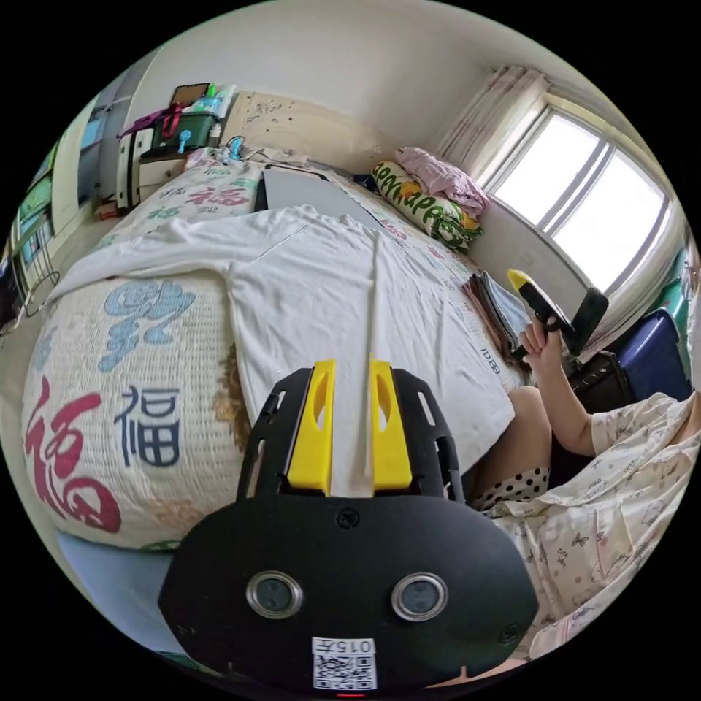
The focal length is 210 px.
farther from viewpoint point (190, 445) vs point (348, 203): Point (348, 203)
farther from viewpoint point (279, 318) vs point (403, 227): Point (403, 227)
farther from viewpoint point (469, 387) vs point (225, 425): Point (469, 387)
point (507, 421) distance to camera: 19.2 in
